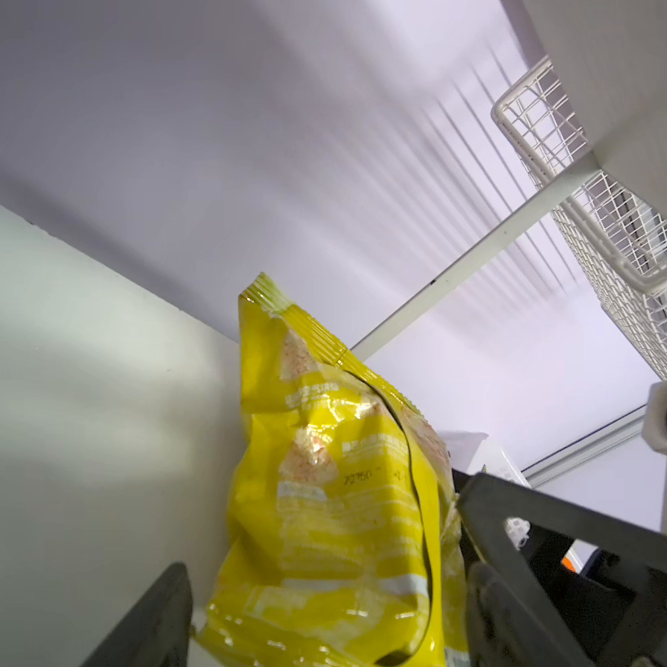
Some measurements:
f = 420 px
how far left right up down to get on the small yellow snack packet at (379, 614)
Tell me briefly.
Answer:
1.2 cm right and 1.2 cm down should do it.
